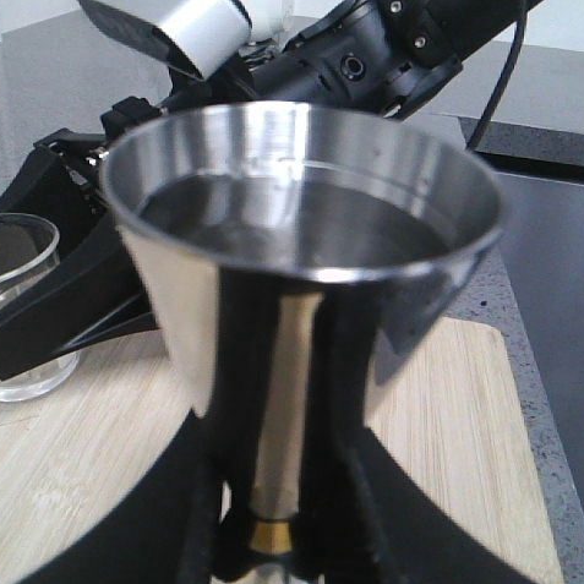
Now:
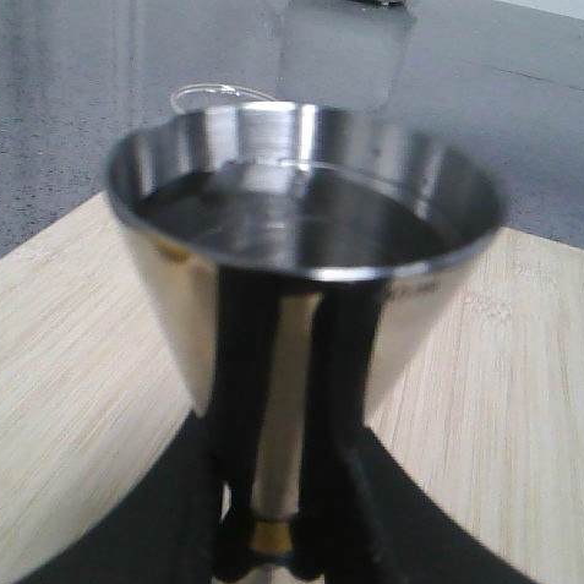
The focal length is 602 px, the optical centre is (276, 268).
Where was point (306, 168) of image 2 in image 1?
moved
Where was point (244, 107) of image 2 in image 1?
moved
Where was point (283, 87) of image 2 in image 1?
hidden
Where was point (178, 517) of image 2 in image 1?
on the gripper
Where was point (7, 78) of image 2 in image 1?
out of view
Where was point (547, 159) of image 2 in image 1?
hidden
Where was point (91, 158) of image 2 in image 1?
out of view
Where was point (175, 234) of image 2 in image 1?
moved
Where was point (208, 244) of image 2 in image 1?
moved
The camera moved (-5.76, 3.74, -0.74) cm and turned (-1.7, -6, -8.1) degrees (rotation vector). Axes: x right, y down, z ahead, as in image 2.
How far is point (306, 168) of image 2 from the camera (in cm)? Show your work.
In image 1: it moved, so can't triangulate
Depth ≈ 10.2 cm
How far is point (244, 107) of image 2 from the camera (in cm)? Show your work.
In image 1: it moved, so can't triangulate
Depth ≈ 9.8 cm
